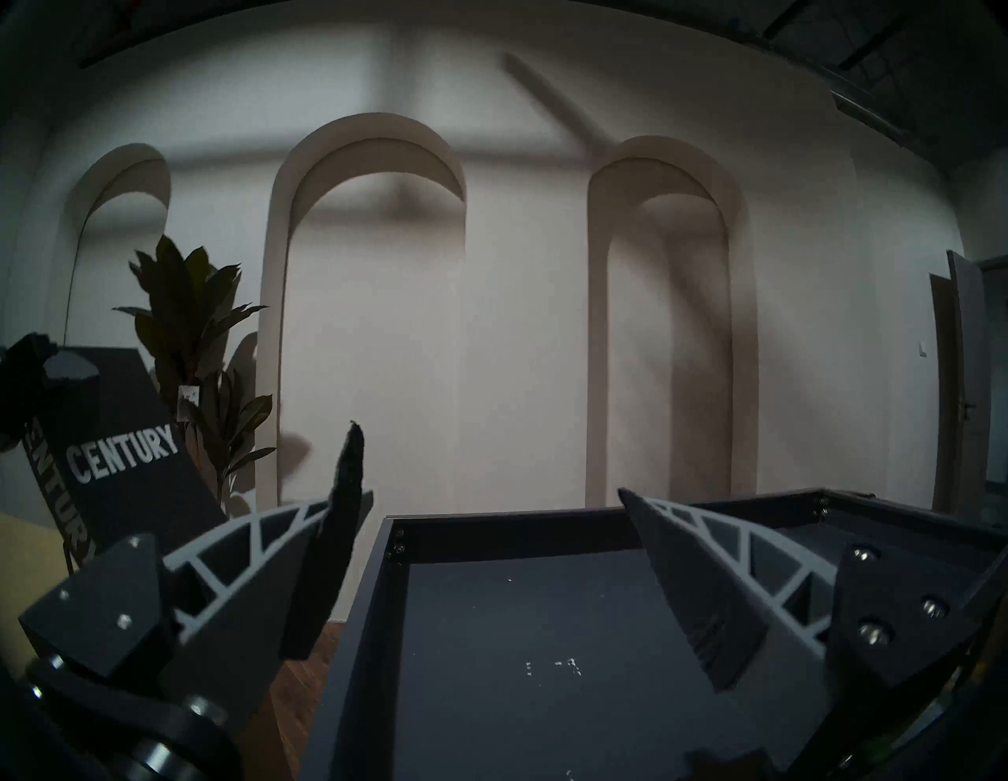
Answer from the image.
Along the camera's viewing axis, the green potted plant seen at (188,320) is 1175 millimetres out.
